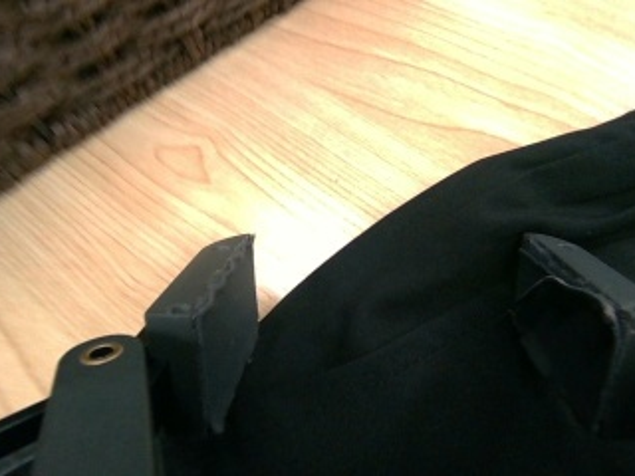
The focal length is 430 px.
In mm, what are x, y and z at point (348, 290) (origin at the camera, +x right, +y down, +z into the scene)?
(7, 12, 95)

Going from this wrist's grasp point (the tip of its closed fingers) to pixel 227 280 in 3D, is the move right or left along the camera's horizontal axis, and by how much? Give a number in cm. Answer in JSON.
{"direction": "left", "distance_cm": 3.3}

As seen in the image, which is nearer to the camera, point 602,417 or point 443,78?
point 602,417

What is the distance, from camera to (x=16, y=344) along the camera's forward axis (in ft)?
0.385

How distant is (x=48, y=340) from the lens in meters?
0.117

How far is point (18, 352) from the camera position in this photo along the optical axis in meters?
0.117

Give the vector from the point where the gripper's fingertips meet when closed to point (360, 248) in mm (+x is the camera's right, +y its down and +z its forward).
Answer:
(-7, -4, -11)

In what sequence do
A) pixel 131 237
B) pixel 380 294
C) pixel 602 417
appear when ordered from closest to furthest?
pixel 602 417, pixel 380 294, pixel 131 237

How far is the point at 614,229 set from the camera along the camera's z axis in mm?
96

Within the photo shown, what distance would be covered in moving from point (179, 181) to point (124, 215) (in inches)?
0.73

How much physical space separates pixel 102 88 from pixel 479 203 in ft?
0.378

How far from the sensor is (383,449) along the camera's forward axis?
80 mm

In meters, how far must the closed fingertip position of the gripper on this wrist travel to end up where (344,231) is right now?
0.017

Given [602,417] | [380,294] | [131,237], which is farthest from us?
[131,237]

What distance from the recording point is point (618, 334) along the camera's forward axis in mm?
60

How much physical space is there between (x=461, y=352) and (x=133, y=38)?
0.127 m

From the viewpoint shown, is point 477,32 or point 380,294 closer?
point 380,294

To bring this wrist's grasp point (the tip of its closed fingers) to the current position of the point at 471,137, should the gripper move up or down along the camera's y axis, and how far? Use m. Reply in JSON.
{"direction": "up", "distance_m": 0.038}

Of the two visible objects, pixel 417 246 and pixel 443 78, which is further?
pixel 443 78

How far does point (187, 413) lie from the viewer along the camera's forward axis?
0.069 metres

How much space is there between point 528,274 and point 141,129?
0.408 ft

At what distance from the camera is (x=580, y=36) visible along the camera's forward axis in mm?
147

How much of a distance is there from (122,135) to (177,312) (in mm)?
98

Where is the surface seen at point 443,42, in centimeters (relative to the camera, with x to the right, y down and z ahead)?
(4.6, -7.0, 15.2)

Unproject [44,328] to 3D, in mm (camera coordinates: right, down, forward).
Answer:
(-71, 24, 119)

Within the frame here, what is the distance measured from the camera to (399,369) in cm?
8.6

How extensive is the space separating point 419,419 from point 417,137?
86mm
